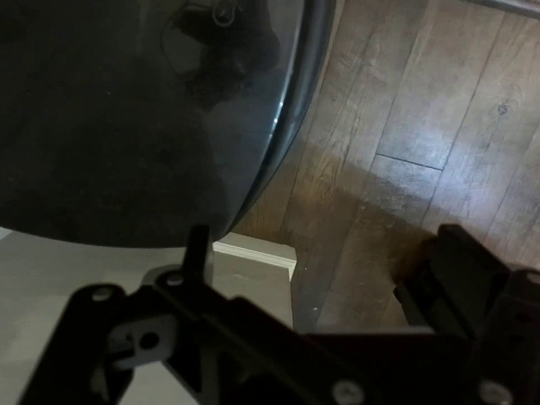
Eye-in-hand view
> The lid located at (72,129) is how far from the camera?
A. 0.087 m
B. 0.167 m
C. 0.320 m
C
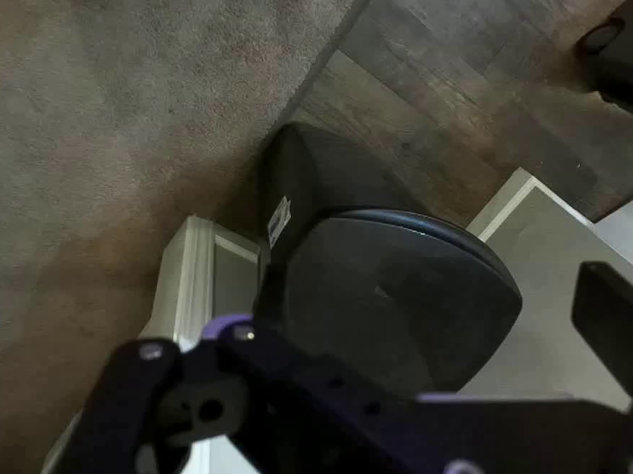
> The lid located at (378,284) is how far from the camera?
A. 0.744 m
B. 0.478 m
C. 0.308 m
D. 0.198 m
A
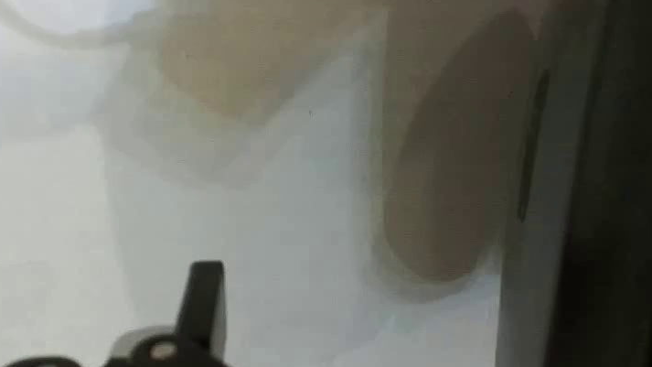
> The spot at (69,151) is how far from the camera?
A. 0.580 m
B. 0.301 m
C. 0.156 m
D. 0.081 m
B
